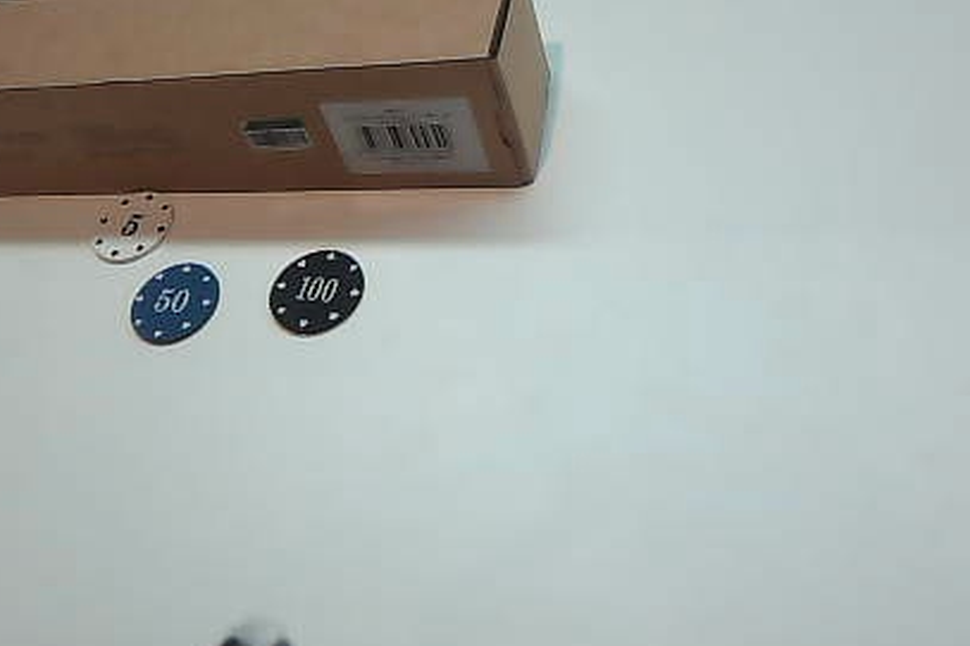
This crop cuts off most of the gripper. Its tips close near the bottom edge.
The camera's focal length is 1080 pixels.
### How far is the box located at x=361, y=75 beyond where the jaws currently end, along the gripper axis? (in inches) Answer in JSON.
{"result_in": 12.0}

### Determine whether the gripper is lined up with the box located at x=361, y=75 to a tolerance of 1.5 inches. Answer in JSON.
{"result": false}

